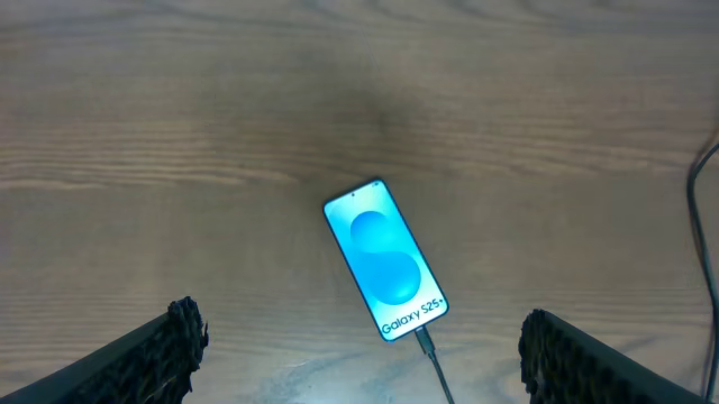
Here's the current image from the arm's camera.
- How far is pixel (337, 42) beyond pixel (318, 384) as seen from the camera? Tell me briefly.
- Looks like 11.0 cm.
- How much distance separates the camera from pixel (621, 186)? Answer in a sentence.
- I'd say 41.5 cm.
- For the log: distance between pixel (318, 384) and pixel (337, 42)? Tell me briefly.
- About 39.7 cm apart.
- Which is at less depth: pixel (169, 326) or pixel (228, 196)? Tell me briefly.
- Pixel (169, 326), I think.
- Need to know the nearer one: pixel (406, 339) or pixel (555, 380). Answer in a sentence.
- That's pixel (555, 380).
